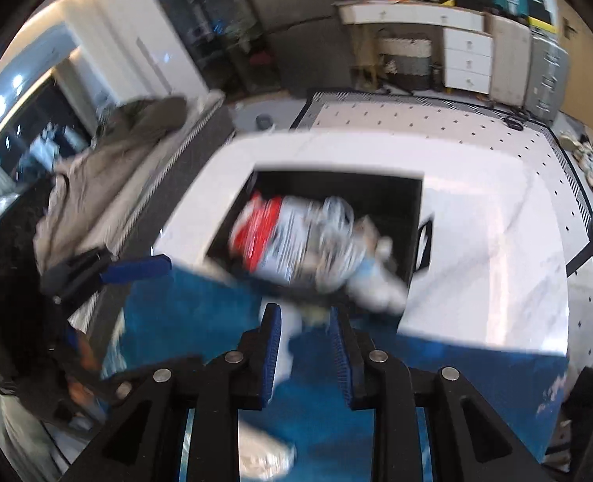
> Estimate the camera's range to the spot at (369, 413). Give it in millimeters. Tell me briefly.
Looks like 146 mm.
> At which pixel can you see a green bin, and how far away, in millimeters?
There isn't a green bin in this view.
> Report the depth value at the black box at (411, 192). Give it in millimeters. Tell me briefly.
Maybe 172 mm.
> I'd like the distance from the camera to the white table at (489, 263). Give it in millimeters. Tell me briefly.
Approximately 174 mm.
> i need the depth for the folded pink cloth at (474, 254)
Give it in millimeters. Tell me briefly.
I don't see the folded pink cloth anywhere in the frame.
